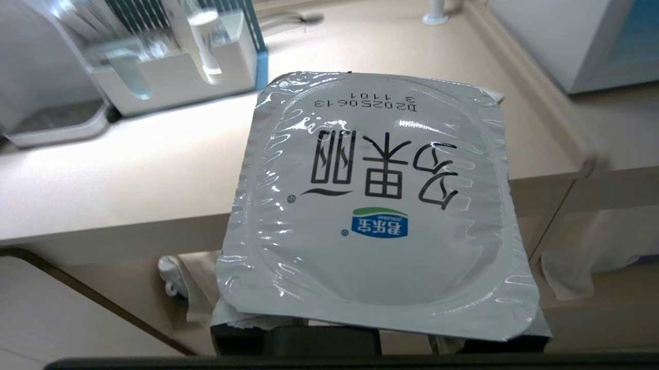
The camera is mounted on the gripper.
> Kindly provide the distance between the spot at (72, 248) and the organiser at (174, 66). (in centimetres)
34.6 cm
> Kindly provide the distance between the spot at (535, 121) and the spot at (619, 343). (in centimetres)
87.6 cm
> Kindly provide the distance between the spot at (97, 50) and the spot at (187, 216). (in centimetres)
38.6 cm
> Kindly provide the distance between the spot at (86, 152) and the spot at (316, 37). (in centimetres)
53.0 cm
> Which one is more distant from the lens: the spot at (535, 121) or the spot at (97, 50)?
the spot at (97, 50)
> what is distance of the organiser at (174, 66) to the camera
(in centimetres)
60.1 cm
> I need the depth offset of the spot at (316, 37) relative to the spot at (187, 216), please. (in centimetres)
31.5 cm
> Quick one: depth of the spot at (86, 152)? (in centimetres)
60.6 cm
